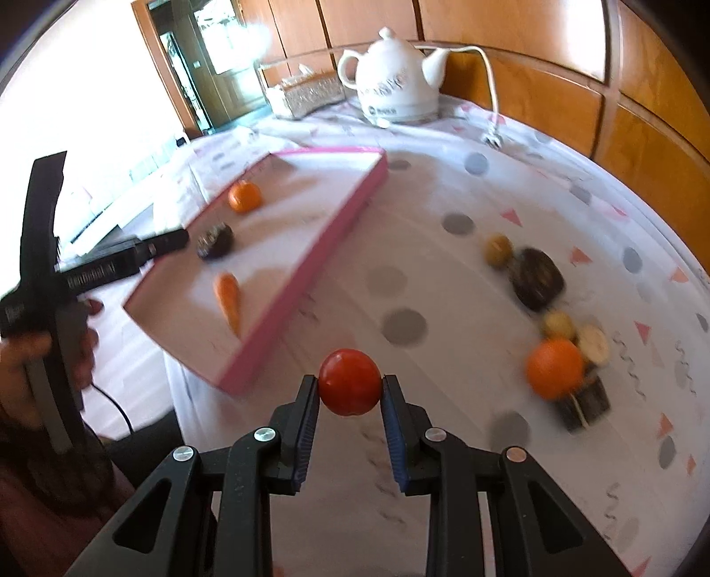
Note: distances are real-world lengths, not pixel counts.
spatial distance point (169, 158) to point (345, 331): 237.4 cm.
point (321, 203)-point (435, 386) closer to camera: Point (435, 386).
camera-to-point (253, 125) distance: 61.4 cm.
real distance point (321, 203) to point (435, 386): 22.3 cm.
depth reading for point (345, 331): 19.5 cm.
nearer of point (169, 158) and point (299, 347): Point (299, 347).
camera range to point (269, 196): 31.9 cm.
